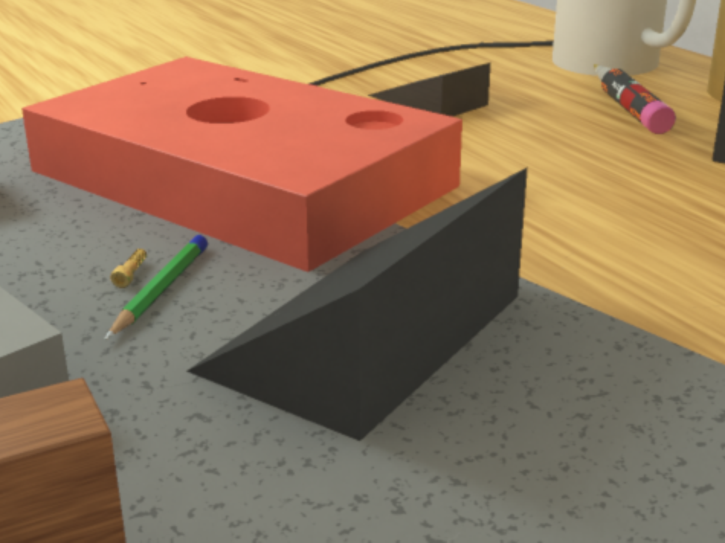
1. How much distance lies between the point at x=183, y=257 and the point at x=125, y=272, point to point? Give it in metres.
0.029
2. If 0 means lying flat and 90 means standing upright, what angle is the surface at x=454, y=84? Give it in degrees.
90
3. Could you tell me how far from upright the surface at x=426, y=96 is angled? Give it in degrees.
0
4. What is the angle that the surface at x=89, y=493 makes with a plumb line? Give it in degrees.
0
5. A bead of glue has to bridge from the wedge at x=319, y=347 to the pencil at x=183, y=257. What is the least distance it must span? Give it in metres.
0.039
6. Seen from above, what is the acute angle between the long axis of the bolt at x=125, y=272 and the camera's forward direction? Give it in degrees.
10
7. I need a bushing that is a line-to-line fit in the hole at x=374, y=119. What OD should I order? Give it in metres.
0.030
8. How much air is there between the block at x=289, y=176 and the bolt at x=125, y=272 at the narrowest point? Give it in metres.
0.038
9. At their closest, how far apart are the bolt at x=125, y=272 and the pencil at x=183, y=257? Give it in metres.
0.010
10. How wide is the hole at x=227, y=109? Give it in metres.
0.045
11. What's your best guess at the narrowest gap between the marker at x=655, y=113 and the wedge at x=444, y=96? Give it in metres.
0.077
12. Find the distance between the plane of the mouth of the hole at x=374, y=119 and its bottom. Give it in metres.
0.006
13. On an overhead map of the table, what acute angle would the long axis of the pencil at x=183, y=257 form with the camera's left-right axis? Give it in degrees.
74
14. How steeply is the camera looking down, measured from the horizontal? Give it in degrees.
27
